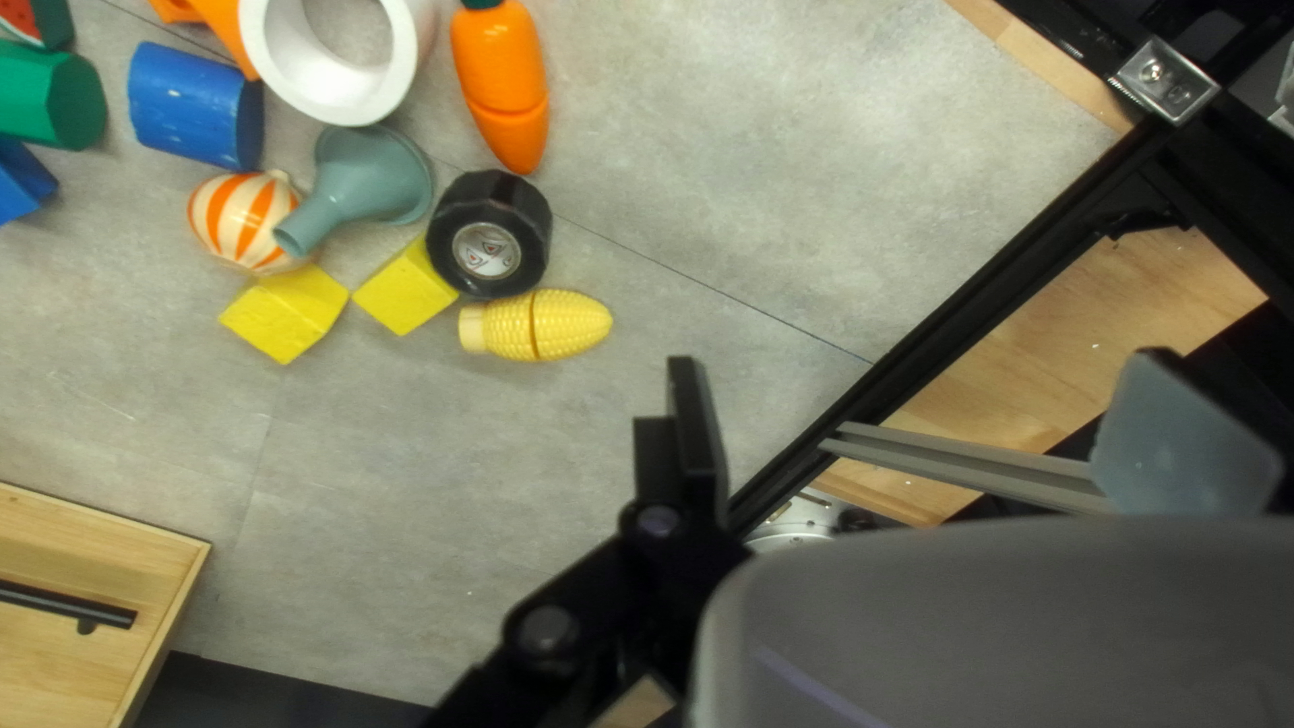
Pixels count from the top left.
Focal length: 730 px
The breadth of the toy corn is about 3.6 cm.
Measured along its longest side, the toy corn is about 7.8 cm.
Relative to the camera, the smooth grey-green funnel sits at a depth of 32.1 cm.
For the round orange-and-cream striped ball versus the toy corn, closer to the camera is the round orange-and-cream striped ball.
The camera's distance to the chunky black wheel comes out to 32.9 cm.
